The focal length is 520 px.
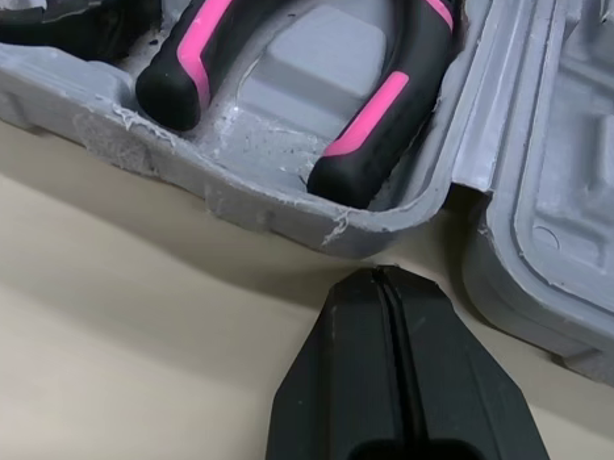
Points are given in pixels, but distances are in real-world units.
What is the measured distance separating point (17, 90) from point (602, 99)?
128 mm

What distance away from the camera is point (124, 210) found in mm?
103

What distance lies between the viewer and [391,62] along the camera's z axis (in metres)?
0.111

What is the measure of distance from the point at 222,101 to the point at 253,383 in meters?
0.057

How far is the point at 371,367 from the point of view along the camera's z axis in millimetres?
67

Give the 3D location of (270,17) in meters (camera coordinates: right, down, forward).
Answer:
(-0.009, -0.050, 0.123)

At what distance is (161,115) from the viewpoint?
3.84 inches

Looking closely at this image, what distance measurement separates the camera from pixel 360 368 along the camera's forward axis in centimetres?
6.7

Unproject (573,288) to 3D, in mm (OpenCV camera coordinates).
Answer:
(44, 10, 84)

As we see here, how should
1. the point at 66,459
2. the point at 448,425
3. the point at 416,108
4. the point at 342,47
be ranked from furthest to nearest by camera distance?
the point at 342,47, the point at 416,108, the point at 66,459, the point at 448,425

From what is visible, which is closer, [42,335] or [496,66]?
[42,335]

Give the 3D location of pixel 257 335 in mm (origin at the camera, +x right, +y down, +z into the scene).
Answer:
(-9, 19, 94)

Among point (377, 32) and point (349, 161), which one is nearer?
point (349, 161)

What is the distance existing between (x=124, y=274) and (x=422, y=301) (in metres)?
0.054

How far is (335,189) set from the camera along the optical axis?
0.301 ft

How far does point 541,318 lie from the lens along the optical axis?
0.277ft

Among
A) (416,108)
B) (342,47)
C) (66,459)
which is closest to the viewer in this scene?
(66,459)

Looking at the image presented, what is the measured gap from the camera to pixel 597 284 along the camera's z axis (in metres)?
0.086

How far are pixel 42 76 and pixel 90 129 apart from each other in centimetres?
1.1

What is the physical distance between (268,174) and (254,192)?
0.019m

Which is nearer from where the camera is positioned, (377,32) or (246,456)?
(246,456)

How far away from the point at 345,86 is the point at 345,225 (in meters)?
0.046

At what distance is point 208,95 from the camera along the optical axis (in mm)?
101
